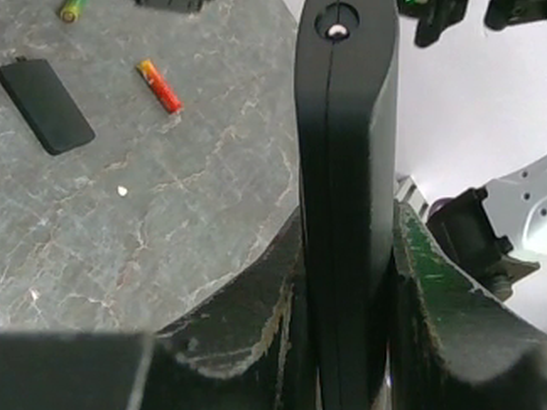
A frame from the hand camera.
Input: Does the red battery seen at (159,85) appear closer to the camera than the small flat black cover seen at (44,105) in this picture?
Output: No.
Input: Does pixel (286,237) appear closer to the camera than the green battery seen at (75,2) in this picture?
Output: Yes.
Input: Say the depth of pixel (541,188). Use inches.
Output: Approximately 18.7 in.
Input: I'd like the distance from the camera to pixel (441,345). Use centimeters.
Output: Approximately 7.6 cm.
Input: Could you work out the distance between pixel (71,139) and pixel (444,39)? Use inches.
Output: Approximately 21.4 in.
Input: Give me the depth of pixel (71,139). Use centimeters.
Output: Approximately 39.5 cm.
